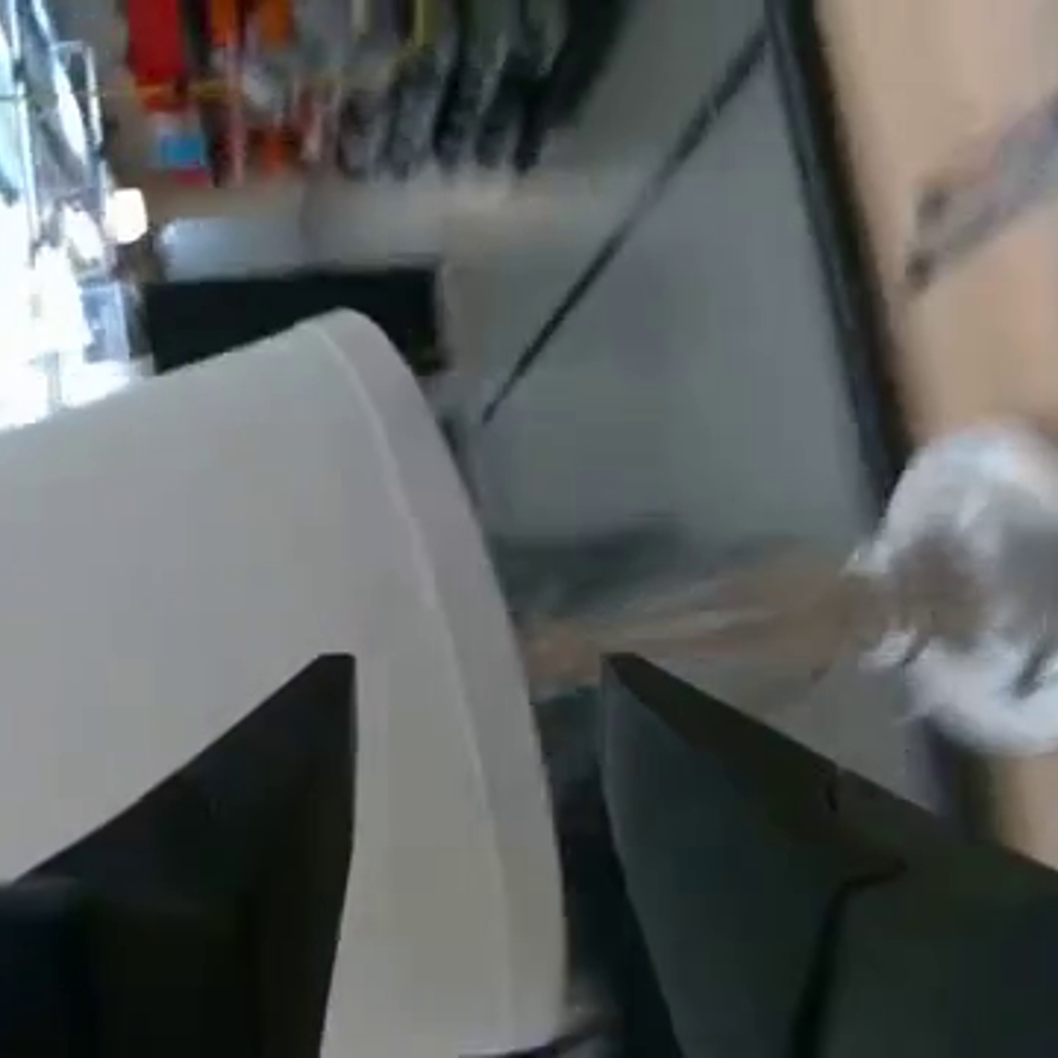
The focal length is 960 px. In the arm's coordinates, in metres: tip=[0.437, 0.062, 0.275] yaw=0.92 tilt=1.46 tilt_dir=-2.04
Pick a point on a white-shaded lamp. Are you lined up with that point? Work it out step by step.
White-shaded lamp: pixel (98, 648)
Spot straight below the gripper: right of the picture
Offset right in the picture: about -0.114 m
Offset up in the picture: about -0.070 m
Picture right, in the arm's axes = (cos(yaw), sin(yaw)) = (cos(0.92), sin(0.92)) = (0.606, 0.796)
Picture up, in the arm's axes = (-sin(yaw), cos(yaw)) = (-0.796, 0.606)
Move = offset right * picture right + offset up * picture up = -0.114 * (0.606, 0.796) + (-0.070) * (-0.796, 0.606) = (-0.013, -0.133) m
Target = tip + move = (0.437, 0.062) + (-0.013, -0.133) = (0.424, -0.071) m
Distance to move = sqrt((-0.013)^2 + (-0.133)^2) = 0.134 m
Lined up (within 0.02 m)? 0.134 >= 0.02, so no
